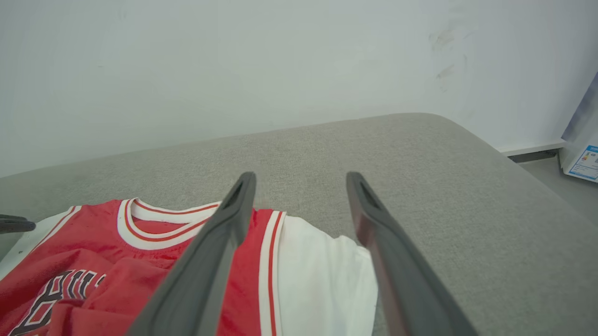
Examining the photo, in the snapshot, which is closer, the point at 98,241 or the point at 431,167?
the point at 98,241

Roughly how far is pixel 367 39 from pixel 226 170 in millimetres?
451

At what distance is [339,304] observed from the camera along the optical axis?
186 millimetres

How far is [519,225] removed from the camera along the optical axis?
8.93 inches

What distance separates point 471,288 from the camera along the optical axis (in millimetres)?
187

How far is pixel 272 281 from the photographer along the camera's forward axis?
204mm

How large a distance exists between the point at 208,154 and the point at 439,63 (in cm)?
60.3

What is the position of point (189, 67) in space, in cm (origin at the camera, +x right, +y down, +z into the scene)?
(-25.8, -23.1, 53.6)

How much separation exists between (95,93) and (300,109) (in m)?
0.517

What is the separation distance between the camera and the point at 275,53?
534 mm

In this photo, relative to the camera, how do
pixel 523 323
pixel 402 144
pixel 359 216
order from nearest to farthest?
pixel 359 216 < pixel 523 323 < pixel 402 144

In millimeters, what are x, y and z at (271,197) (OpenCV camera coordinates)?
(-33, 41, 290)

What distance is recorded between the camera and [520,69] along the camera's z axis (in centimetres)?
59.9

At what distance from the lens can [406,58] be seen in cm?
56.5

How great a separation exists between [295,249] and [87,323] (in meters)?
0.159

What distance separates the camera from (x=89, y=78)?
0.530 meters

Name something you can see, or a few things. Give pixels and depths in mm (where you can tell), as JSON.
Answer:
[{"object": "white wall", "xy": [234, 70], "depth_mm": 547}, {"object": "white box", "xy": [584, 154]}]

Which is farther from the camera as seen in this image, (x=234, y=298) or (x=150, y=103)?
(x=150, y=103)
